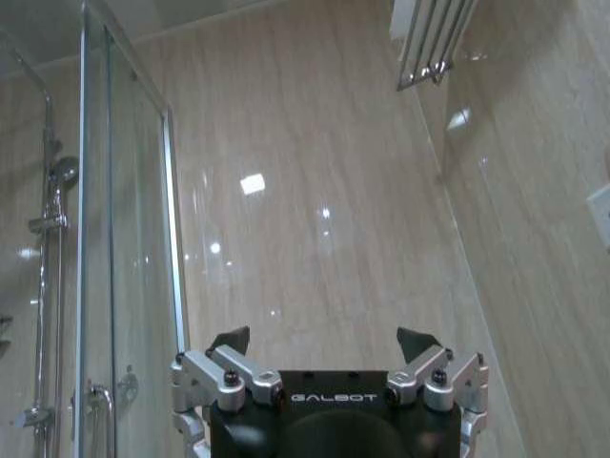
- Need the farther of pixel x=532, y=97 and pixel x=292, y=337 from the camera.
- Pixel x=292, y=337.
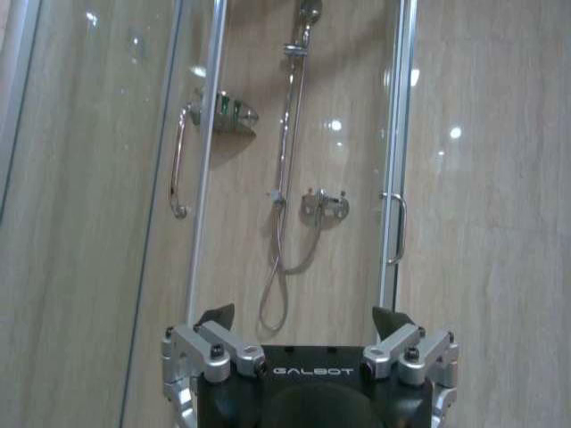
- Need the farther of pixel x=47, y=334 and pixel x=320, y=147 from the camera.
- Pixel x=320, y=147.
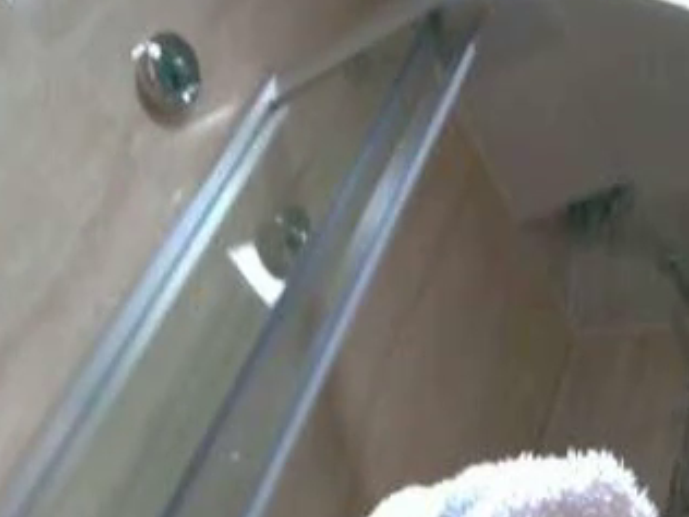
- Need the farther of pixel x=175, y=138 and pixel x=304, y=297 from the camera.
- Pixel x=175, y=138.
